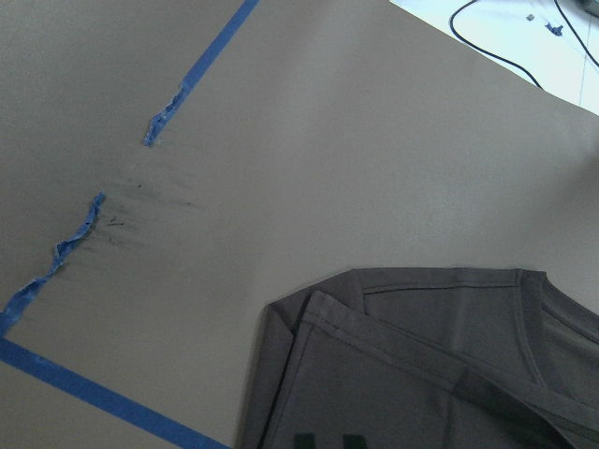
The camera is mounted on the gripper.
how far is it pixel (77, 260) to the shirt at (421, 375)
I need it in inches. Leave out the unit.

8.7

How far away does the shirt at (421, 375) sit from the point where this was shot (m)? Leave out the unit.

0.279

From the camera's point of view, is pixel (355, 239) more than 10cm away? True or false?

true

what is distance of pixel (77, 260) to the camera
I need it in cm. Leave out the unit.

25.1

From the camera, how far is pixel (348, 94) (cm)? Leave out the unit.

35.5

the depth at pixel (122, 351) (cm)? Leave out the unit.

23.9

